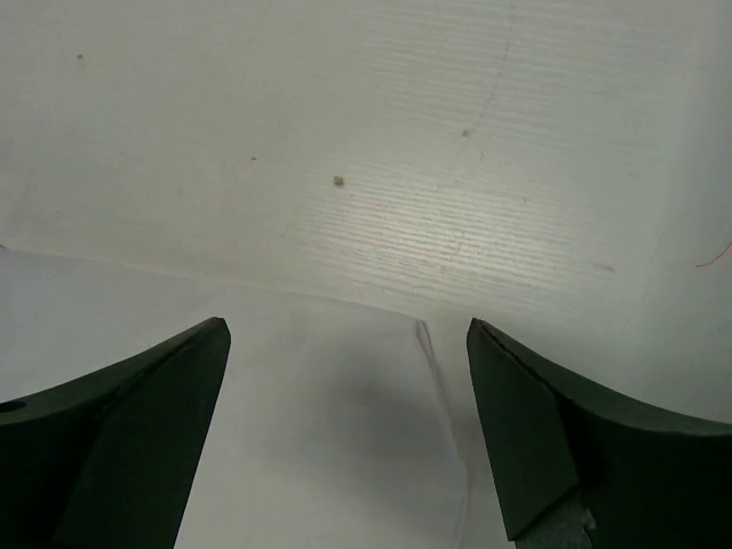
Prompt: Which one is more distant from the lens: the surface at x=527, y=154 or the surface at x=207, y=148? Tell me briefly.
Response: The surface at x=207, y=148 is more distant.

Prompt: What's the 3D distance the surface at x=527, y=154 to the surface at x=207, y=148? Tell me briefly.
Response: Roughly 185 millimeters.

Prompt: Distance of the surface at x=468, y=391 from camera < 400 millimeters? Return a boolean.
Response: true

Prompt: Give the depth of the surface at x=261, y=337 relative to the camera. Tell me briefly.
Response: 259 millimeters.

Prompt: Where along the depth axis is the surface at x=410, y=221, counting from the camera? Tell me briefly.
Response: The camera is 240 millimeters from the surface at x=410, y=221.

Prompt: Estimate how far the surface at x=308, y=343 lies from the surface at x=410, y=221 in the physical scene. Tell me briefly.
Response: roughly 88 millimeters

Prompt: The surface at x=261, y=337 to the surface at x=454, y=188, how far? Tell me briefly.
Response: Best guess: 136 millimeters.

